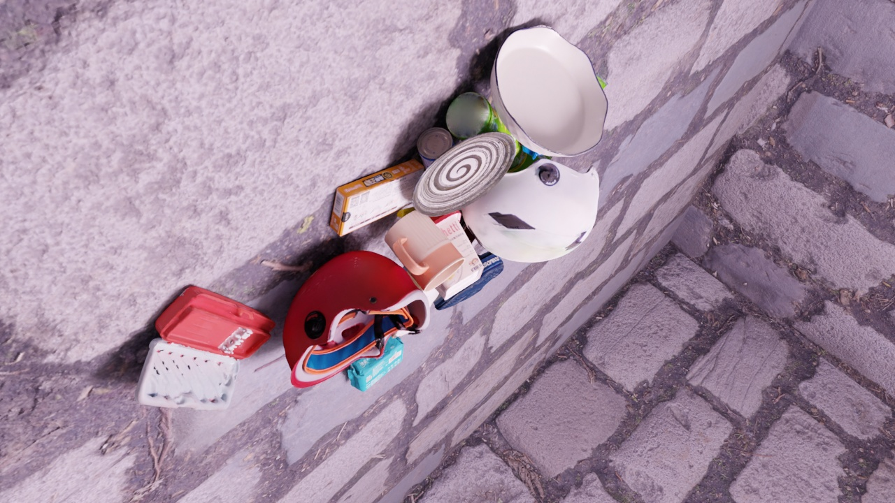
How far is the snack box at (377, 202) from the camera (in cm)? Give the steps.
Opposite edges: (331, 214), (423, 171)
Real span ≈ 14.9 cm
Span in pixels = sqrt((423 - 331)^2 + (214 - 171)^2) = 102 px
Focal length ≈ 640 px
Distance from the camera = focal length * real span / span in pixels = 640 * 14.9 / 102 = 93.5 cm
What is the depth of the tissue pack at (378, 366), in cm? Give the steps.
Opposite edges: (350, 384), (402, 342)
Real span ≈ 14.0 cm
Span in pixels = sqrt((402 - 350)^2 + (384 - 342)^2) = 67 px
Distance from the camera = focal length * real span / span in pixels = 640 * 14.0 / 67 = 133.7 cm
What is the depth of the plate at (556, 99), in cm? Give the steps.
Opposite edges: (549, 27), (549, 156)
Real span ≈ 19.2 cm
Span in pixels = 156 - 27 = 129 px
Distance from the camera = focal length * real span / span in pixels = 640 * 19.2 / 129 = 95.3 cm
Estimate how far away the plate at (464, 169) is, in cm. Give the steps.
Opposite edges: (415, 209), (512, 138)
Real span ≈ 18.0 cm
Span in pixels = sqrt((512 - 415)^2 + (209 - 138)^2) = 120 px
Distance from the camera = focal length * real span / span in pixels = 640 * 18.0 / 120 = 96.0 cm
